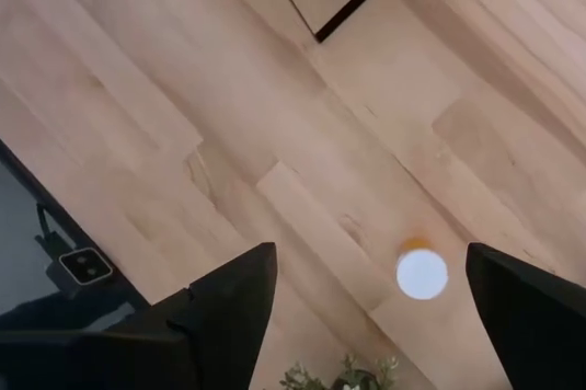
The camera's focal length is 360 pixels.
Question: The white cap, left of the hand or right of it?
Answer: Right

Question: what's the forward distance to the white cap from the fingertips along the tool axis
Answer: About 174 mm

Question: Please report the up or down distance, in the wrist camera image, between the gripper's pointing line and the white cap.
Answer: Down: 116 mm

